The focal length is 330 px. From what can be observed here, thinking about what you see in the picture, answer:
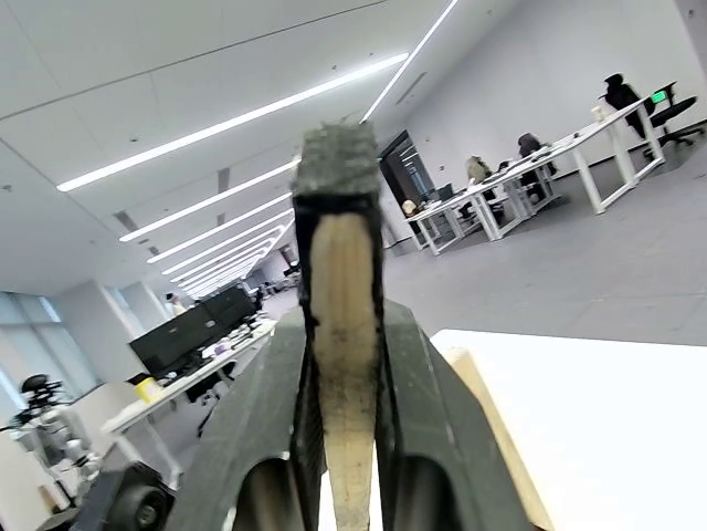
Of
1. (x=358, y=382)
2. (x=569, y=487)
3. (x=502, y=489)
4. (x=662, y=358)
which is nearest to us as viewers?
(x=502, y=489)

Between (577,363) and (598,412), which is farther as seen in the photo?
(577,363)

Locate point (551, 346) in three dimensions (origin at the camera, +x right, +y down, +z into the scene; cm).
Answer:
(32.5, 9.7, 54.2)

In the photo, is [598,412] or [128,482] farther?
[598,412]

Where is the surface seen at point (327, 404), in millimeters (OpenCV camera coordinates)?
(-5, 26, 75)

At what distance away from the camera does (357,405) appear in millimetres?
75

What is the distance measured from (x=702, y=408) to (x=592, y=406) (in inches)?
3.86

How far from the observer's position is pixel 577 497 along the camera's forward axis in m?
0.32

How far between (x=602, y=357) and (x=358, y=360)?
0.53m

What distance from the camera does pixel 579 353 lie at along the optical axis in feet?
1.62

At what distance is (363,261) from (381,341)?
1.9 centimetres

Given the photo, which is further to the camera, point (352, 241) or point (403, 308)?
point (403, 308)

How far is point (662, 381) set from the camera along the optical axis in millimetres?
379

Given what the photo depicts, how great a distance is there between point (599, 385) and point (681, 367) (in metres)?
0.08

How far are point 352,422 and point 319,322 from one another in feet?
0.10

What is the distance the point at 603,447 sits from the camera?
13.70 inches

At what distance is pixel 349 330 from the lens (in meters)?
0.07

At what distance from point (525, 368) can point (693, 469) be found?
0.25 meters

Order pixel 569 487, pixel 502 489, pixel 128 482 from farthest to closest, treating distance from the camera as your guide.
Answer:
pixel 569 487
pixel 128 482
pixel 502 489

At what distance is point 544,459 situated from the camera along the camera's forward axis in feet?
1.23

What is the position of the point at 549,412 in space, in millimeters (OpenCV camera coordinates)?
(254, 159, 428)

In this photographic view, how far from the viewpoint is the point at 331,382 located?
0.07m

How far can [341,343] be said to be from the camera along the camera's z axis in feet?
0.22
